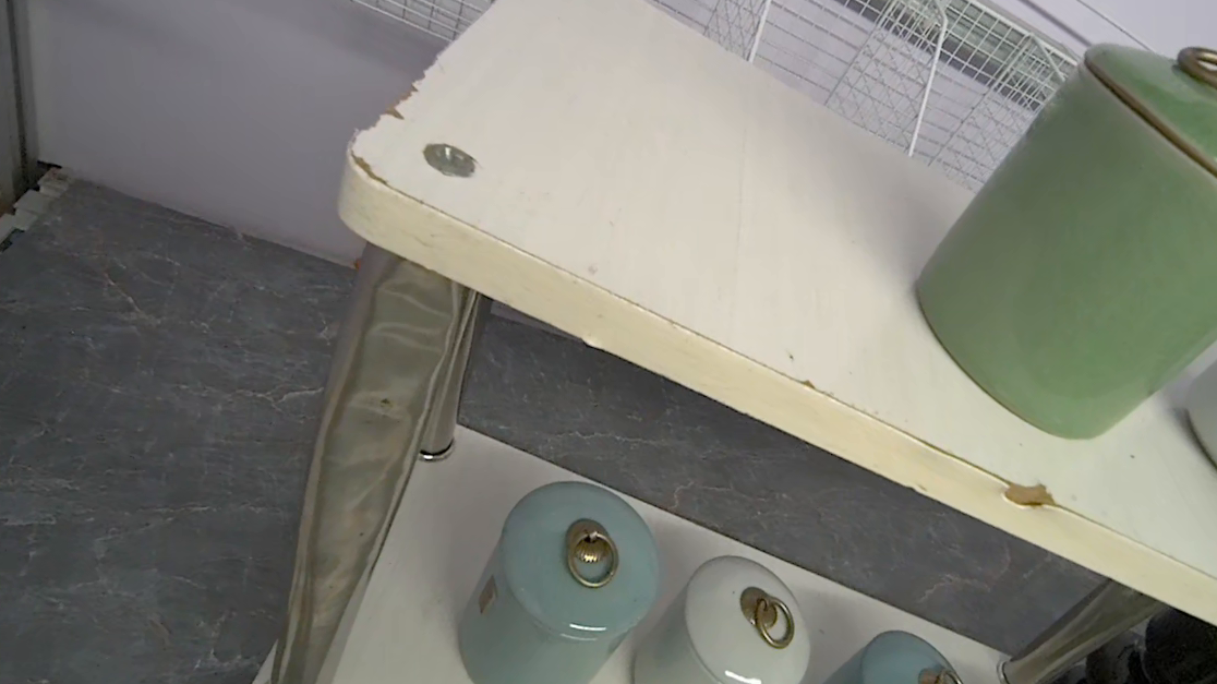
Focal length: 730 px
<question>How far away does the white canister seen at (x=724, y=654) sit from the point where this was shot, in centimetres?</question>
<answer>36.5 centimetres</answer>
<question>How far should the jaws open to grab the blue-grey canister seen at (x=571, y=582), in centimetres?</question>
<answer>7.1 centimetres</answer>
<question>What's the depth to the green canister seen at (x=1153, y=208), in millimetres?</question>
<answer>186 millimetres</answer>
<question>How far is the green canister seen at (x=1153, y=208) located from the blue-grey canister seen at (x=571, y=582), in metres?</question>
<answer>0.269 metres</answer>
